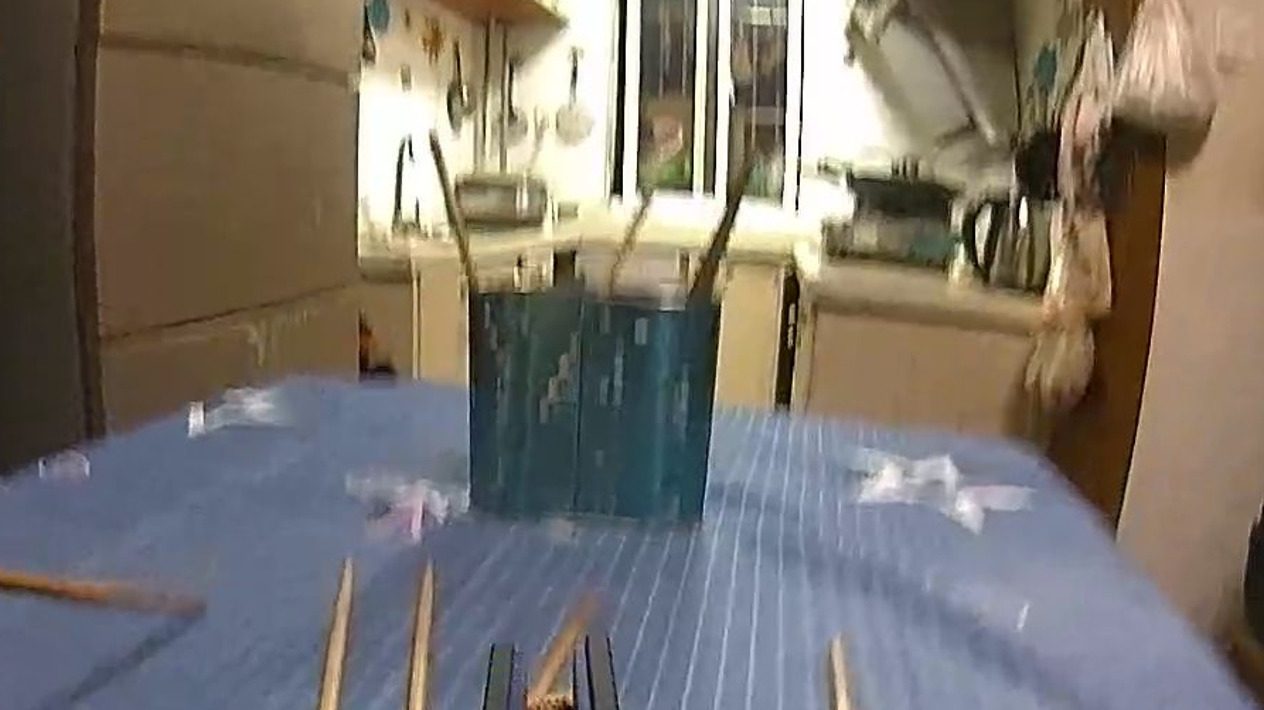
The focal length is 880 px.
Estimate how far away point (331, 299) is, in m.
1.324
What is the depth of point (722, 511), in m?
0.548
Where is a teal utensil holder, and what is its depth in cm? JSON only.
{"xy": [589, 395], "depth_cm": 50.0}
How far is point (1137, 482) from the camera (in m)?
1.216
